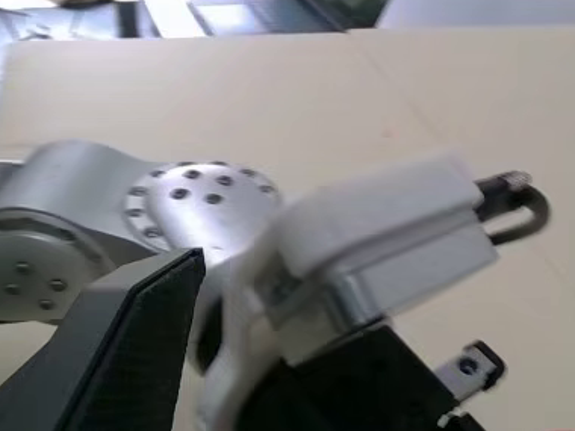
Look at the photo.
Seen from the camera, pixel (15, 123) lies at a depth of 53.5 cm.
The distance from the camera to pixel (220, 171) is 22.9 cm.
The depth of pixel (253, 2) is 116.7 cm.
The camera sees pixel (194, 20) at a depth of 107.6 cm.
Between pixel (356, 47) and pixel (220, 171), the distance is 53.5 cm.
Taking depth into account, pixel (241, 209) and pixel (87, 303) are 13.7 cm apart.
